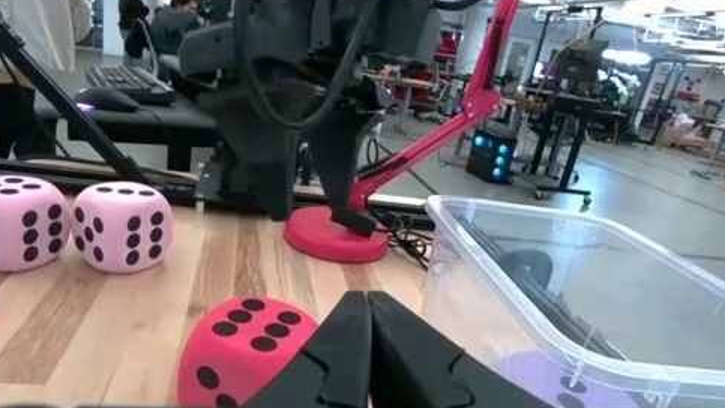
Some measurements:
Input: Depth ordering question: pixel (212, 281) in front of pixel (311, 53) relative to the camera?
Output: no
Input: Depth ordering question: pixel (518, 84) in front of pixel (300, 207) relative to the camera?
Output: no
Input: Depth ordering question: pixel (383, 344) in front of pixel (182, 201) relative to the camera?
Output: yes
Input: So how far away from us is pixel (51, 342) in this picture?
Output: Its depth is about 38 centimeters.
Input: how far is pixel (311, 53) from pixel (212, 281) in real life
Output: They're about 32 centimeters apart.
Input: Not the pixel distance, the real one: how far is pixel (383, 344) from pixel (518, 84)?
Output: 533 centimeters or so.
